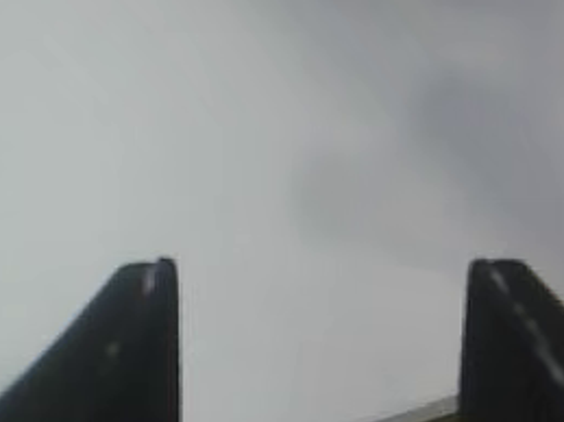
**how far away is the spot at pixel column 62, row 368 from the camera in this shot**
0.095 m

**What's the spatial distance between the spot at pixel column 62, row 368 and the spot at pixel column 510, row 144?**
0.315 m

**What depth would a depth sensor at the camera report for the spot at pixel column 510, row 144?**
0.390 m

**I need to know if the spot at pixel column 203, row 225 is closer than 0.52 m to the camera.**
yes

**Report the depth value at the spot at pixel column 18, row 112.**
0.390 m

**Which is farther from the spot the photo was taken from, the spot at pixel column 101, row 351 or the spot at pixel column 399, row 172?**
the spot at pixel column 399, row 172

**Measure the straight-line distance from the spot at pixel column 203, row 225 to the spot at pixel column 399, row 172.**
0.072 m

